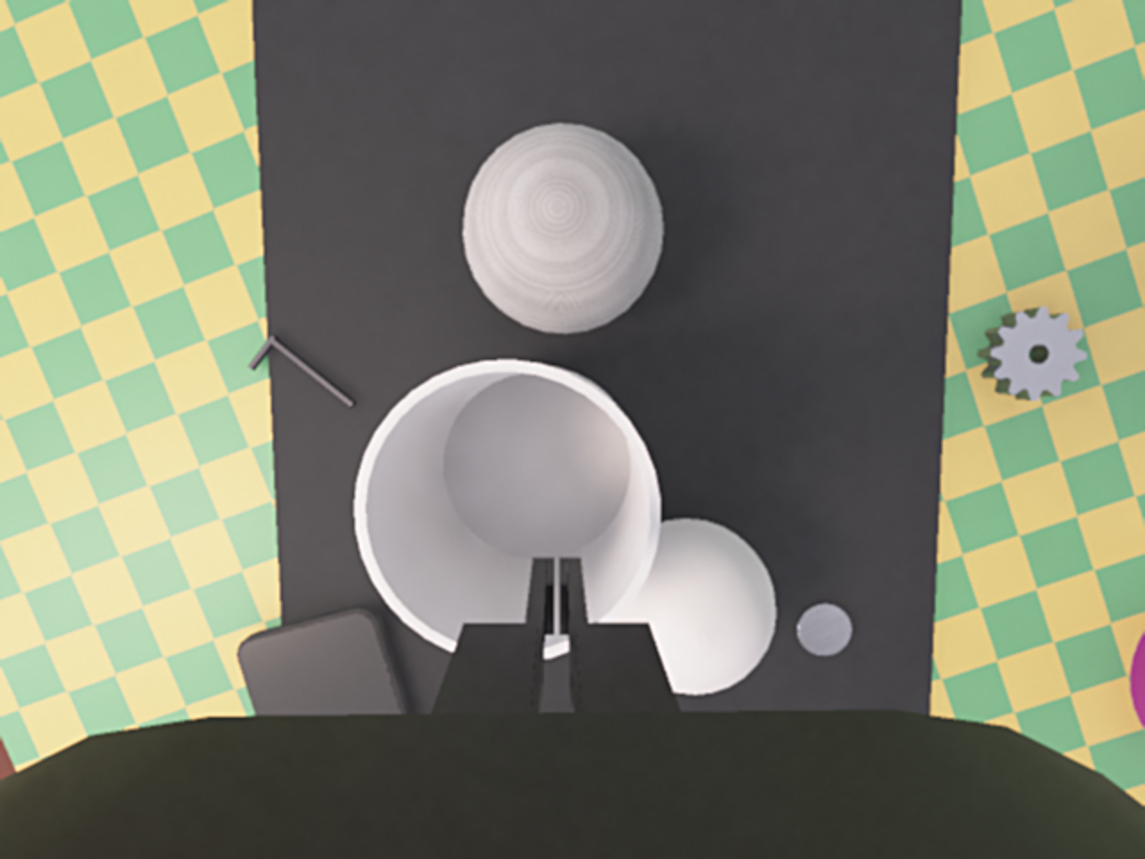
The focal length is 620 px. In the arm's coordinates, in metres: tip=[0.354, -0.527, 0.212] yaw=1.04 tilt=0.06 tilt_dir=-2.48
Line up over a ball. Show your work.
Ball: at (705, 605)
Spot straight below the gripper: (573, 490)
Error right in the picture ≈ 0.049 m
Error up in the picture ≈ -0.029 m
Picture right, in the arm's axes = (cos(yaw), sin(yaw)) = (cos(1.04), sin(1.04)) = (0.506, 0.862)
Picture up, in the arm's axes = (-sin(yaw), cos(yaw)) = (-0.862, 0.506)
Move = error right * picture right + error up * picture up = 0.049 * (0.506, 0.862) + (-0.029) * (-0.862, 0.506) = (0.050, 0.028) m
New position = tip + move = (0.354, -0.527) + (0.050, 0.028) = (0.404, -0.499) m
Distance to move = sqrt(0.050^2 + 0.028^2) = 0.057 m
Lined up already (within 0.02 m)? 0.057 >= 0.02, so no
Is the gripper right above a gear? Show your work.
Gear: at (1045, 355)
Spot straight below the gripper: (573, 490)
Error right in the picture ≈ 0.200 m
Error up in the picture ≈ 0.059 m
Picture right, in the arm's axes = (cos(yaw), sin(yaw)) = (cos(1.04), sin(1.04)) = (0.506, 0.862)
Picture up, in the arm's axes = (-sin(yaw), cos(yaw)) = (-0.862, 0.506)
Move = error right * picture right + error up * picture up = 0.200 * (0.506, 0.862) + 0.059 * (-0.862, 0.506) = (0.050, 0.202) m
New position = tip + move = (0.354, -0.527) + (0.050, 0.202) = (0.404, -0.325) m
Distance to move = sqrt(0.050^2 + 0.202^2) = 0.208 m
Lined up (within 0.02 m)? 0.208 >= 0.02, so no
